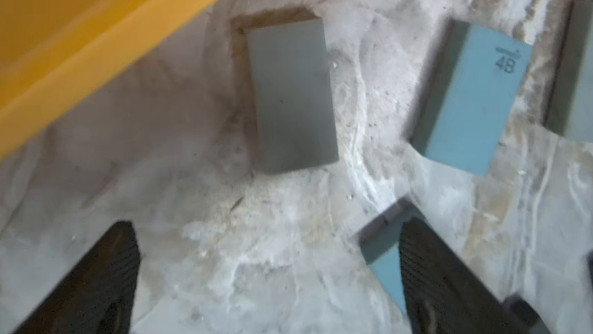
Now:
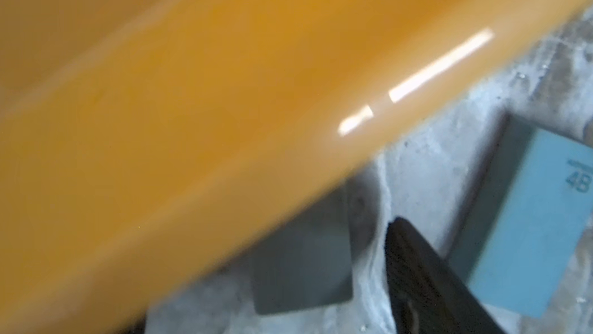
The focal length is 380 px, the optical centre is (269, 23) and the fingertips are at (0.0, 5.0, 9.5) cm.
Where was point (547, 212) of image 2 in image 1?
[482, 90]
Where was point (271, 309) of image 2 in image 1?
[276, 170]
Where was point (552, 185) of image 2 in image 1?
[485, 68]
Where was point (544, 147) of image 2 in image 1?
[477, 38]
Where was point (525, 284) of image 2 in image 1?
[471, 149]
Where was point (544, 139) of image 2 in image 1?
[476, 32]
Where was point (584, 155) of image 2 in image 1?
[509, 43]
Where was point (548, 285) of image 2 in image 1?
[488, 148]
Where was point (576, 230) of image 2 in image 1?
[508, 106]
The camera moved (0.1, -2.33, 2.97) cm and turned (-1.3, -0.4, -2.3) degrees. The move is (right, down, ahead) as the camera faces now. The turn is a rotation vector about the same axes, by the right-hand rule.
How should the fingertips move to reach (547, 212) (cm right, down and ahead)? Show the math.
In image 1: (482, 90)
Lens distortion: small
With the camera's turn undone = (482, 90) rotated by (1.3, 0.4, 2.3) degrees = (482, 90)
Shift in y = 90 − 212 = -122 px
Pixels from centre = 90 − 23 = 67 px
Depth = (focal length × move down − pixels from centre × move ahead) ÷ shift = (380 × (-2.33) − 67 × 2.97) ÷ (-122) = (-885.4 − 198.99) ÷ (-122) = -1084.39 ÷ (-122) = 8.9 cm
Right of the camera ≈ 6.5 cm
Down from the camera ≈ 4.1 cm
Offset = (right, down, depth) − fingertips = (6.5, 4.1, 8.9) − (0.0, 5.0, 9.5) = (6.5, -0.9, -0.6) cm
Between the fingers? no
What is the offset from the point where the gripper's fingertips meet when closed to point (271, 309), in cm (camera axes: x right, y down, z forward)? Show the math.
In image 1: (276, 170)
Lens distortion: small
With the camera's turn undone = (276, 170) rotated by (1.3, 0.4, 2.3) degrees = (273, 160)
Shift in y = 160 − 309 = -149 px
Pixels from centre = 160 − 23 = 137 px
Depth = (focal length × move down − pixels from centre × move ahead) ÷ shift = (380 × (-2.33) − 137 × 2.97) ÷ (-149) = (-885.4 − 406.89) ÷ (-149) = -1292.29 ÷ (-149) = 8.7 cm
Right of the camera ≈ 0.0 cm
Down from the camera ≈ 6.1 cm
Offset = (right, down, depth) − fingertips = (0.0, 6.1, 8.7) − (0.0, 5.0, 9.5) = (0.0, 1.1, -0.8) cm
Between the fingers? yes
